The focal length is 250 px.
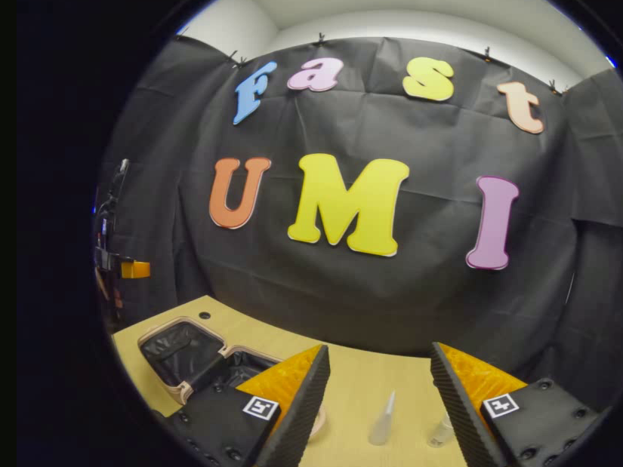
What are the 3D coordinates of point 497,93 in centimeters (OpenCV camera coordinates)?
(64.9, -66.9, 61.9)

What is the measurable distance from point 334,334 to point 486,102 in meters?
1.166

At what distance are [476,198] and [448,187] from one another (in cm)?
10.3

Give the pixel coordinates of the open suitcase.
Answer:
(194, 354)

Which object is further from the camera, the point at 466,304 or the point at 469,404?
the point at 466,304

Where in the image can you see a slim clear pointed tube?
(383, 419)

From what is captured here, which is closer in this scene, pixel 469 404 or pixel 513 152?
pixel 469 404

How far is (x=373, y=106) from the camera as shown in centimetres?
79.9

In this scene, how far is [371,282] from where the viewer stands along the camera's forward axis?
0.786 meters

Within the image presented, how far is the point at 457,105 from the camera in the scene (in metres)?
0.682

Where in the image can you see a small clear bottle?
(441, 431)

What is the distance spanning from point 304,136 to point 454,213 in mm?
629

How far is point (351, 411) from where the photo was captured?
44.2 cm

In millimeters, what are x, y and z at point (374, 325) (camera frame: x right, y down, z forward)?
(209, 362, 790)

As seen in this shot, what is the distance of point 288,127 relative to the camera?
936mm

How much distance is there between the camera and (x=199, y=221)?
1102 mm

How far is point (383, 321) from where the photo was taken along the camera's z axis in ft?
2.548

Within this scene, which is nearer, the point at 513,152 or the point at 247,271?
the point at 513,152

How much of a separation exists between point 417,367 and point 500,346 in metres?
0.335

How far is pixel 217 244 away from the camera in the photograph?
105.4 centimetres
